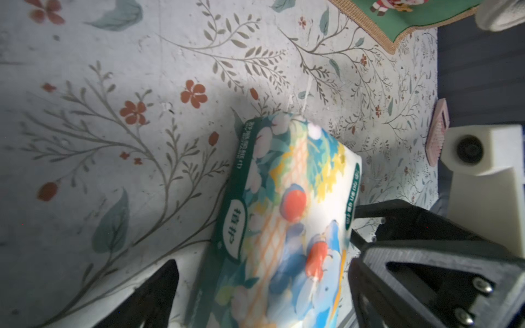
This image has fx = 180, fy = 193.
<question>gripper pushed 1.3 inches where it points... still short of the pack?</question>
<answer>No</answer>
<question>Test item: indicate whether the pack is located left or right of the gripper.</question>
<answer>Right</answer>
